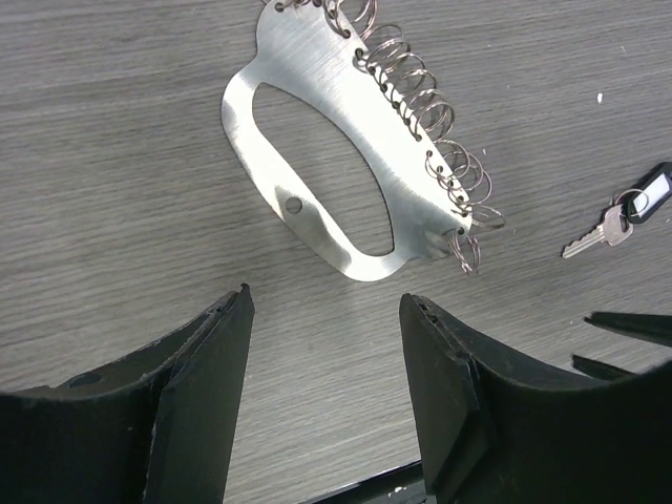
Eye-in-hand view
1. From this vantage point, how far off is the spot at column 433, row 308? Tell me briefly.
Approximately 0.124 metres.
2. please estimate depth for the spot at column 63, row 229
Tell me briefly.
Looks like 0.177 metres.
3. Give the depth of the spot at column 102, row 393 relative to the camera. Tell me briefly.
The spot at column 102, row 393 sits about 0.060 metres away.
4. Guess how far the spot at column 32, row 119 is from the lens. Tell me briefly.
Roughly 0.168 metres from the viewpoint.
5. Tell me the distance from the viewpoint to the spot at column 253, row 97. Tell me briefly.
Its depth is about 0.188 metres.
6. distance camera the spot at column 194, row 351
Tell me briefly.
Depth: 0.091 metres.
